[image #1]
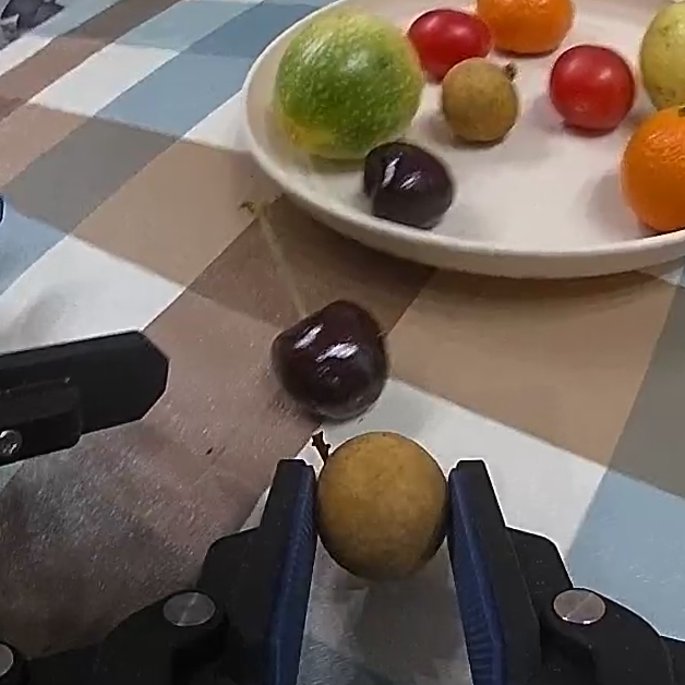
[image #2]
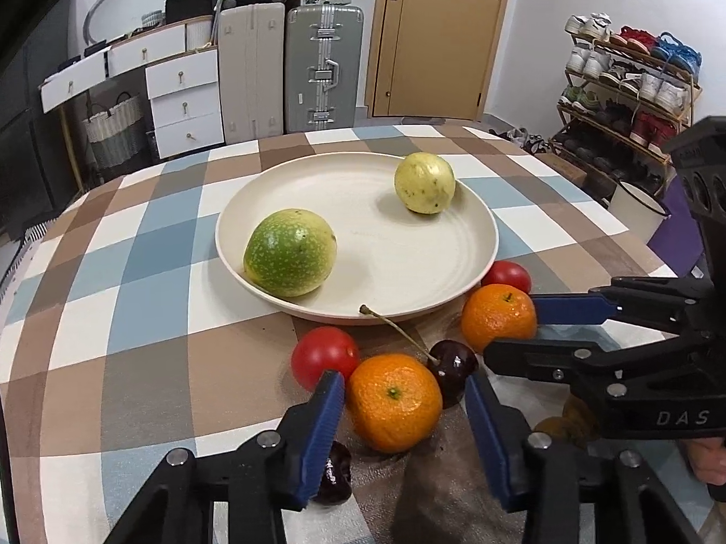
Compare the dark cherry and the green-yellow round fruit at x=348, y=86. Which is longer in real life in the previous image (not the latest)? The green-yellow round fruit
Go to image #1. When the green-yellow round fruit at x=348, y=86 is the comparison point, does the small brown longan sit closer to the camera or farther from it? Closer
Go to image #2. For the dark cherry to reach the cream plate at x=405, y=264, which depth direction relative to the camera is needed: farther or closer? Farther
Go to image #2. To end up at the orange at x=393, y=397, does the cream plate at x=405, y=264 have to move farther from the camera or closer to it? Closer
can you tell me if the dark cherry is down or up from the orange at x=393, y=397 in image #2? Down
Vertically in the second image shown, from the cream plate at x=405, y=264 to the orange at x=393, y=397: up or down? Down
